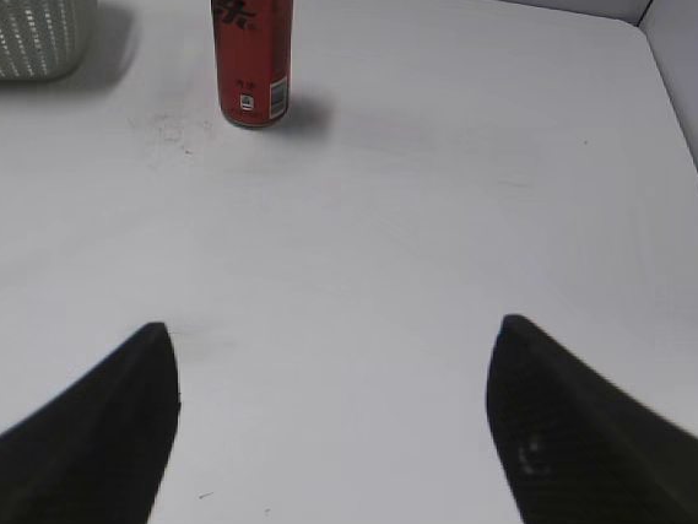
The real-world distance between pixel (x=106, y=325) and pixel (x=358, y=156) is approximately 8.8 inches.
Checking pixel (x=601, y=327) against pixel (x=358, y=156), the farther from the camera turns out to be pixel (x=358, y=156).
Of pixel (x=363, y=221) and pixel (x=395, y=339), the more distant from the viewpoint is pixel (x=363, y=221).
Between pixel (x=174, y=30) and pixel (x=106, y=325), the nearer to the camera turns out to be pixel (x=106, y=325).
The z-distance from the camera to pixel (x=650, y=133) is 20.0 inches.
